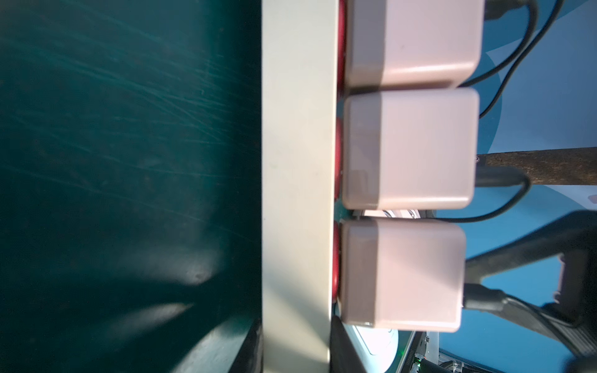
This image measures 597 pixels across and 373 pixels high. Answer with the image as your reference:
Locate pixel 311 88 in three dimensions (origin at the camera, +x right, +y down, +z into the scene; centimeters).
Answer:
(0.5, -3.4, 6.6)

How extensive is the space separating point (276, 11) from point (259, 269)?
0.337ft

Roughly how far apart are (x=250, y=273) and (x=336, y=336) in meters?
0.051

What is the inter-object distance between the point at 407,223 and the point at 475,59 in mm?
51

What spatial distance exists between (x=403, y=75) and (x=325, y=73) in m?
0.024

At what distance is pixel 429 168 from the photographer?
67mm

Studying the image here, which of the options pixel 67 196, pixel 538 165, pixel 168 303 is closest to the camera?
pixel 67 196

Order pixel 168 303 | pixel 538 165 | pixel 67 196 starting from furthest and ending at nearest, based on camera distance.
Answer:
pixel 538 165 > pixel 168 303 > pixel 67 196

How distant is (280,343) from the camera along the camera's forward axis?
8.0 cm

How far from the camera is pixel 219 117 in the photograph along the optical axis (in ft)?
0.301

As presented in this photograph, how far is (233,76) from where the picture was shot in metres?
0.095

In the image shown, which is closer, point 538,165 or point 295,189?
point 295,189

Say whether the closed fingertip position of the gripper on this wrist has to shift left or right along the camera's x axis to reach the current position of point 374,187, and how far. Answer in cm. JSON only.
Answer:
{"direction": "right", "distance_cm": 2.7}

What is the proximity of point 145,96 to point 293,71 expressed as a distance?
5.2cm

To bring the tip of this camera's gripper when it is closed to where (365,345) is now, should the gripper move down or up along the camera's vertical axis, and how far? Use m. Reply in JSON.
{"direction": "down", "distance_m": 0.051}

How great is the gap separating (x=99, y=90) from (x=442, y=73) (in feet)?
0.343

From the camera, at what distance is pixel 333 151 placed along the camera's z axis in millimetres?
69

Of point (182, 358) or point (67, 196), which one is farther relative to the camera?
point (182, 358)

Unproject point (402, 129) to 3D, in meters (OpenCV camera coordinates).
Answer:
(0.034, -0.022, 0.066)

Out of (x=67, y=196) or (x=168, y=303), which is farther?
(x=168, y=303)

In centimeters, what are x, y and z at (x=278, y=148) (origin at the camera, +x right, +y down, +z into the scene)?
(-0.6, -1.7, 7.0)

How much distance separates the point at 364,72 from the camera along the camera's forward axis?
6.5 centimetres

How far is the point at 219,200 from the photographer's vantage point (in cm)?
9.4

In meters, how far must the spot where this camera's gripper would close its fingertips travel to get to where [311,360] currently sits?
0.018

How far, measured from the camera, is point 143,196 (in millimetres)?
74

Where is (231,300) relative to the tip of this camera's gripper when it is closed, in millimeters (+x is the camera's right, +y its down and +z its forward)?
(-31, -5, 7)

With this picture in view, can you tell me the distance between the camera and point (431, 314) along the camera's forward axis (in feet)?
0.250
